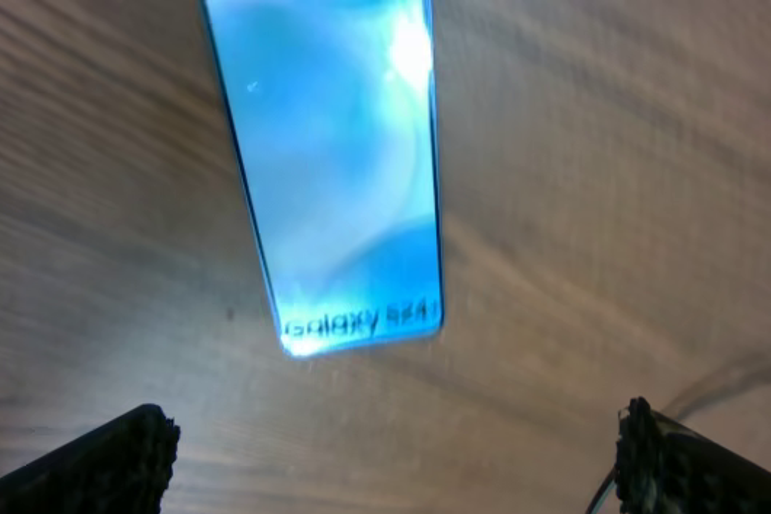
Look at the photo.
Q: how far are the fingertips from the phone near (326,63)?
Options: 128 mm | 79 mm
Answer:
128 mm
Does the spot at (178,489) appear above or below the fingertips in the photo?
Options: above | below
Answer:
below
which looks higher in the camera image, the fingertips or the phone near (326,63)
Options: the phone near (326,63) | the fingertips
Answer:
the phone near (326,63)
